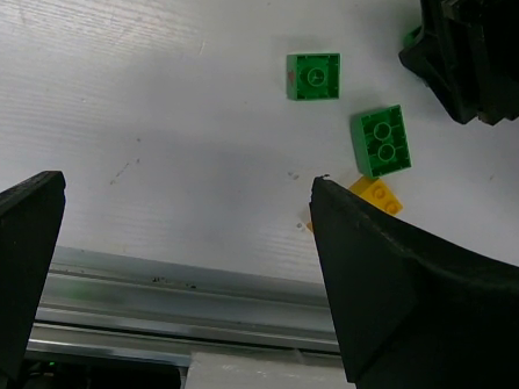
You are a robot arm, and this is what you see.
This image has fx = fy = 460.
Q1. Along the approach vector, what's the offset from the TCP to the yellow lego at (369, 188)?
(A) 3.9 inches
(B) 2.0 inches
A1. A

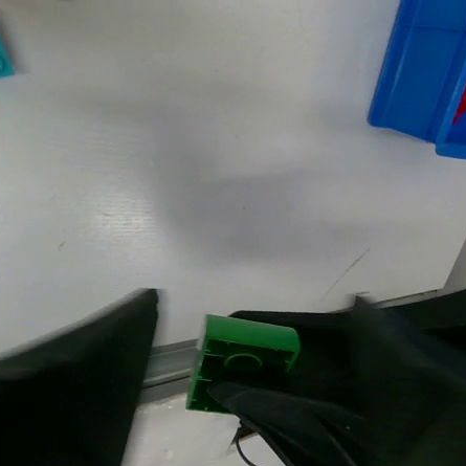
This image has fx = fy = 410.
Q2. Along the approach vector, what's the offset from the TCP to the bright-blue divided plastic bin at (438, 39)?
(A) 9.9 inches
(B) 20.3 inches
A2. A

